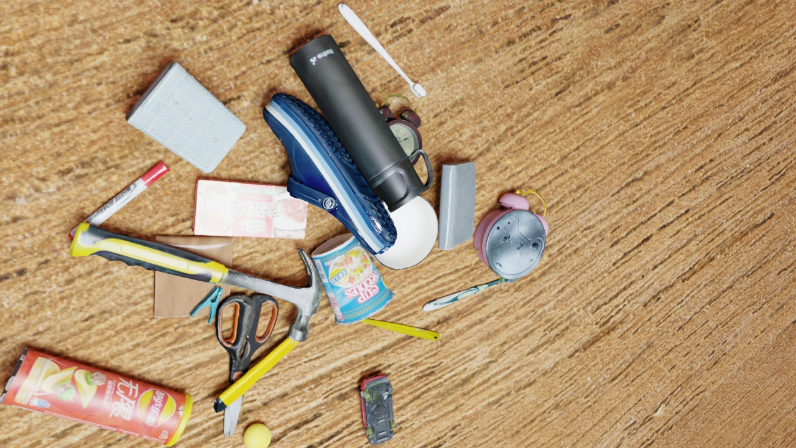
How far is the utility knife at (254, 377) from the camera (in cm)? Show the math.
Opposite edges: (215, 410), (296, 340)
Physical span parallel to the image plane ≈ 15.8 cm
Apparent span = √((296 - 215)² + (410 - 340)²) = 107 px
Focal length ≈ 570 px
Depth = focal length · physical span / apparent span = 570 · 15.8 / 107 = 84.2 cm
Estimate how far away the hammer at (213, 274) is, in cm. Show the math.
Opposite edges: (81, 223), (315, 310)
Physical span parallel to the image plane ≈ 33.1 cm
Apparent span = √((315 - 81)² + (310 - 223)²) = 250 px
Depth = focal length · physical span / apparent span = 570 · 33.1 / 250 = 75.5 cm
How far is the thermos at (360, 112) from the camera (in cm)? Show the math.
Opposite edges: (302, 46), (418, 195)
Physical span parallel to the image plane ≈ 25.5 cm
Apparent span = √((418 - 302)² + (195 - 46)²) = 189 px
Depth = focal length · physical span / apparent span = 570 · 25.5 / 189 = 76.9 cm
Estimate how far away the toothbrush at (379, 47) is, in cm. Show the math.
Opposite edges: (338, 4), (423, 96)
Physical span parallel to the image plane ≈ 18.2 cm
Apparent span = √((423 - 338)² + (96 - 4)²) = 125 px
Depth = focal length · physical span / apparent span = 570 · 18.2 / 125 = 83.0 cm
